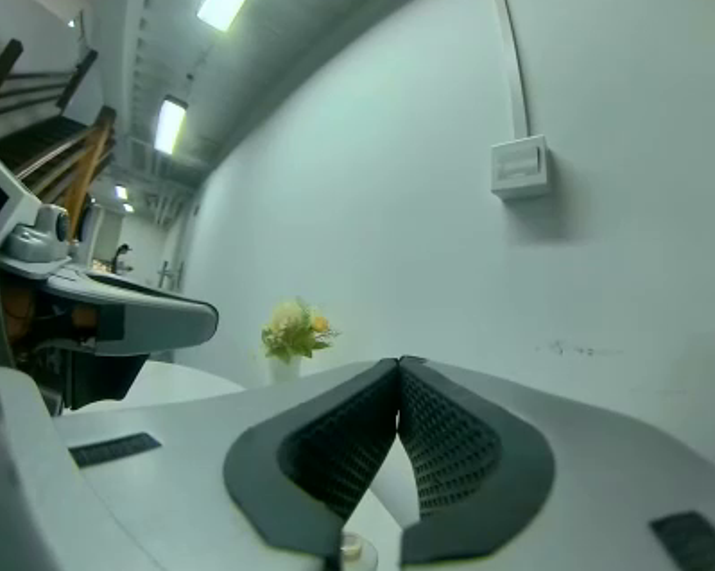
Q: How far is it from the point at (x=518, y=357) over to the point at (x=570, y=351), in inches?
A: 2.9 in
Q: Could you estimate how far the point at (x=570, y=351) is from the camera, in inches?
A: 11.5 in
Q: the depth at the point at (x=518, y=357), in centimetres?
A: 34.7 cm
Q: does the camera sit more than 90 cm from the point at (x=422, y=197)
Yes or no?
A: No
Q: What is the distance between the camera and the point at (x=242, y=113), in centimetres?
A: 220.0 cm
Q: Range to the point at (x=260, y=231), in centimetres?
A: 115.5 cm
